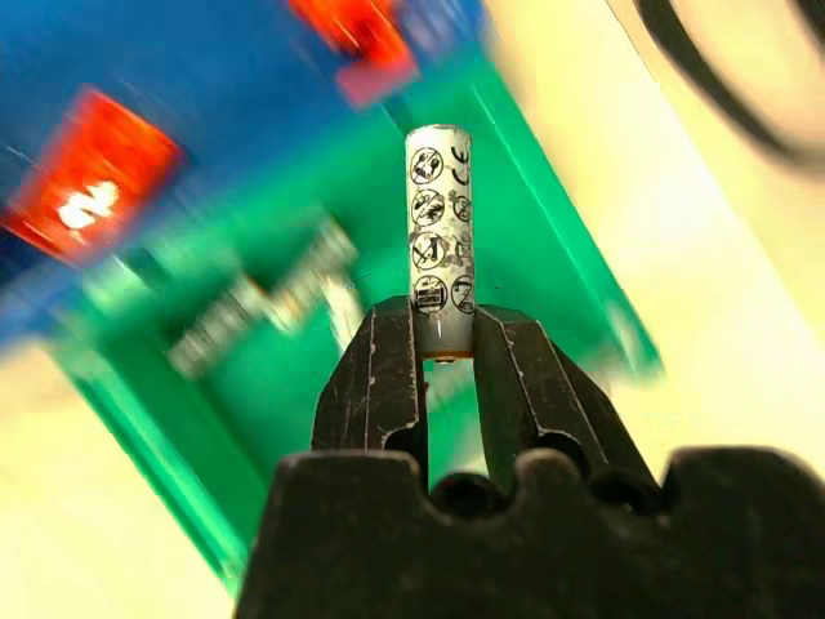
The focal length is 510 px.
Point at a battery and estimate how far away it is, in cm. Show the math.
Pixel: (440, 231)
Opposite edges: (437, 124), (443, 360)
Apparent size = √((443 - 437)² + (360 - 124)²) = 236 px
Physical size ≈ 4.8 cm
Distance = focal length × physical size / apparent size = 510 × 4.8 / 236 = 10.4 cm
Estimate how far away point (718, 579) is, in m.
0.05
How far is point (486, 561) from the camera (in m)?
0.05
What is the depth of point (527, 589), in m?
0.05
